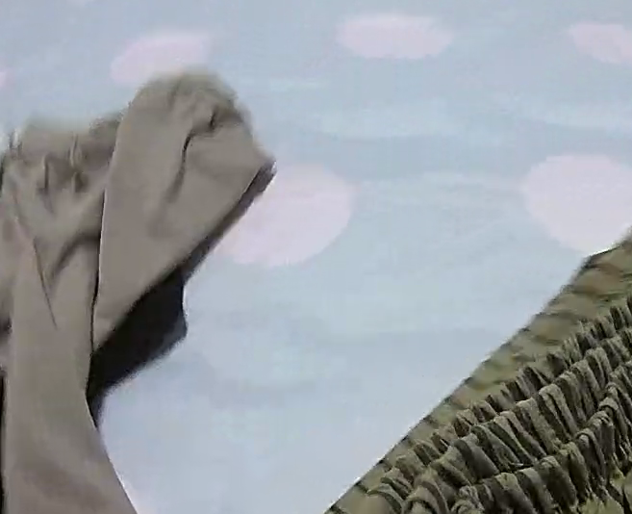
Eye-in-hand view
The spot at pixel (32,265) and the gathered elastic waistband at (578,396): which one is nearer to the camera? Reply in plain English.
The gathered elastic waistband at (578,396) is closest.
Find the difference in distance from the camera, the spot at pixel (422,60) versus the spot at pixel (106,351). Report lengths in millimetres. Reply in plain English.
137mm, approximately.
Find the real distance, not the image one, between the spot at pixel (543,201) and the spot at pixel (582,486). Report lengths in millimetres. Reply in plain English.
Somewhere around 188mm.
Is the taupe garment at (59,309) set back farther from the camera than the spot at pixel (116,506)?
Yes
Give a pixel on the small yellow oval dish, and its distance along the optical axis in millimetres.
I don't see a small yellow oval dish.
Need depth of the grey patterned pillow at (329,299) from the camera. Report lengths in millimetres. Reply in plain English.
I can't answer that: there isn't a grey patterned pillow in the photo.
